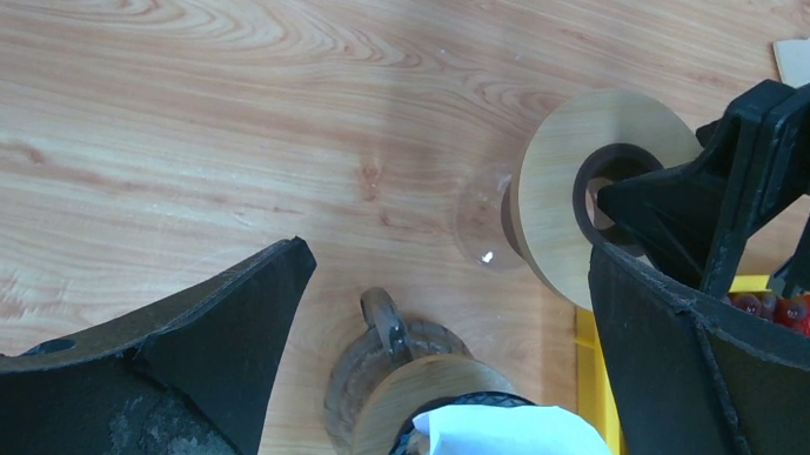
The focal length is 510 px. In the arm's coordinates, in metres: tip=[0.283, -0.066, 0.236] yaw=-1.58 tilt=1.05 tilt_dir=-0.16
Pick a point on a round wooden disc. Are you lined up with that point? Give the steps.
Round wooden disc: pixel (433, 377)
Going straight down, the gripper lands at: (357, 257)
Error right in the picture ~ 0.030 m
Error up in the picture ~ -0.064 m
Picture right, in the arm's axes = (cos(yaw), sin(yaw)) = (cos(-1.58), sin(-1.58)) = (-0.009, -1.000)
Picture up, in the arm's axes = (-sin(yaw), cos(yaw)) = (1.000, -0.009)
Move = error right * picture right + error up * picture up = 0.030 * (-0.009, -1.000) + (-0.064) * (1.000, -0.009) = (-0.064, -0.029) m
Goal = tip + move = (0.283, -0.066) + (-0.064, -0.029) = (0.219, -0.095) m
Distance to move = sqrt((-0.064)**2 + (-0.029)**2) = 0.070 m
Lined up (within 0.02 m)? 0.070 >= 0.02, so no
